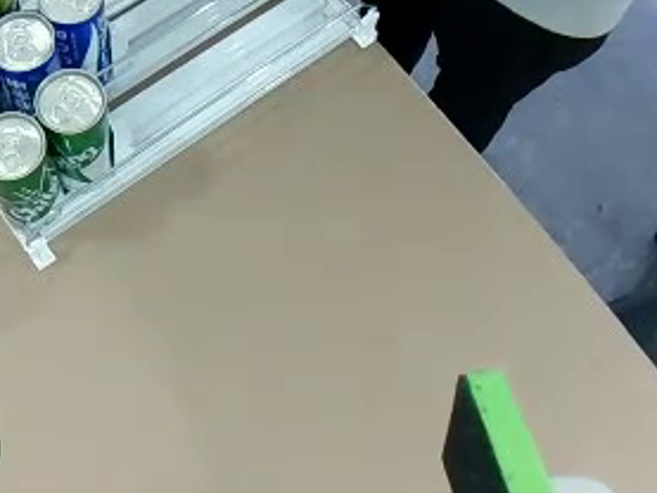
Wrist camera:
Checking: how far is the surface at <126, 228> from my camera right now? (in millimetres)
Looks like 707 mm.

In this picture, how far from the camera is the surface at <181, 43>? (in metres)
That's 0.754 m.

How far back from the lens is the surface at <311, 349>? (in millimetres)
I'd estimate 709 mm.

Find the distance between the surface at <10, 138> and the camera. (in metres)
Maybe 0.562 m.

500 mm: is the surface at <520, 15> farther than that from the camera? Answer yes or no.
yes

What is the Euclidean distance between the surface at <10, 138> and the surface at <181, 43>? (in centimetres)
They're about 23.8 cm apart.

